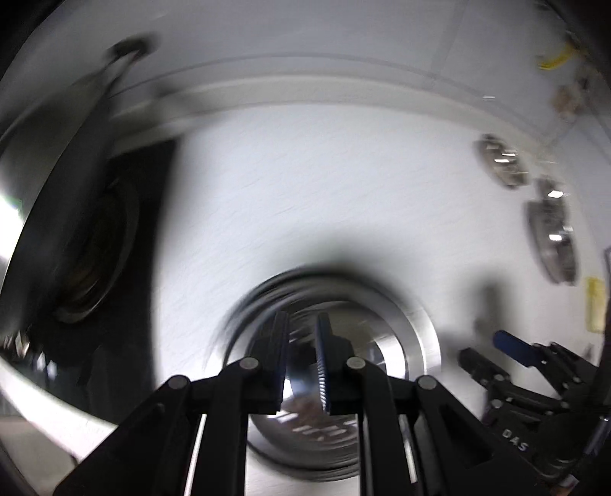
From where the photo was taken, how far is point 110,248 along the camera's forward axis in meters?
0.21

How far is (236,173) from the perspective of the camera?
0.856ft

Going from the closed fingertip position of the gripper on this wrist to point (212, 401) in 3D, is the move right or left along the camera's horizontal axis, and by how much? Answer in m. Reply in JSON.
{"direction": "left", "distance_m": 0.029}

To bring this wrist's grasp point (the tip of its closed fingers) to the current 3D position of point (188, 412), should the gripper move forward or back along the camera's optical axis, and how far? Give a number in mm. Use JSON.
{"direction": "back", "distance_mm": 68}

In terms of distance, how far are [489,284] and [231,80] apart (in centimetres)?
46.8

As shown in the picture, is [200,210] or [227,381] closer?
[227,381]

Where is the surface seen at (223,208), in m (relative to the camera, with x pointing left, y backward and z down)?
(0.087, -0.244, -0.054)

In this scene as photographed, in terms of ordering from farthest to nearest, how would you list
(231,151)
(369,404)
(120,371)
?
(231,151)
(120,371)
(369,404)

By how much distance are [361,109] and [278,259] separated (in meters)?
0.29

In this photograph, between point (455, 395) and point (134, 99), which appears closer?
point (455, 395)

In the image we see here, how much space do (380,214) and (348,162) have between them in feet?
0.27

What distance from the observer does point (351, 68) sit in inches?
10.85

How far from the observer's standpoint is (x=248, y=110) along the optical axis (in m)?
0.30

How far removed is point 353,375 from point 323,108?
0.37 m

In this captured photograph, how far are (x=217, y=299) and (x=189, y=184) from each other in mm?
147

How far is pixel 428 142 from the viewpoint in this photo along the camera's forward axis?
31.6 cm

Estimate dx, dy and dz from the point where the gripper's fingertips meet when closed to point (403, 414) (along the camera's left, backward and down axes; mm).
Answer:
(-39, 62, 25)

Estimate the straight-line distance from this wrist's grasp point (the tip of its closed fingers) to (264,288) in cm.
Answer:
8.5

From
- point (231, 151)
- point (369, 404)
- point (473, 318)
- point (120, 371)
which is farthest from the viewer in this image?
point (231, 151)

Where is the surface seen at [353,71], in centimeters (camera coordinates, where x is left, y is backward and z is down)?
(-8.1, -28.1, -29.7)

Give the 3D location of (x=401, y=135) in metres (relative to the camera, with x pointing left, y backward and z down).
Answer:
(-0.158, -0.313, -0.196)

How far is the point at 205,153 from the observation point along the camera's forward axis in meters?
0.27

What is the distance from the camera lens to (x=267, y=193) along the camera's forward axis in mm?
254

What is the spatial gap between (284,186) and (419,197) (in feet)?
0.56

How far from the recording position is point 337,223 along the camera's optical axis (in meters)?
0.25

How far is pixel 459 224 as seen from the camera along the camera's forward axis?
0.866ft

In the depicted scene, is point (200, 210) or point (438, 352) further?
point (200, 210)
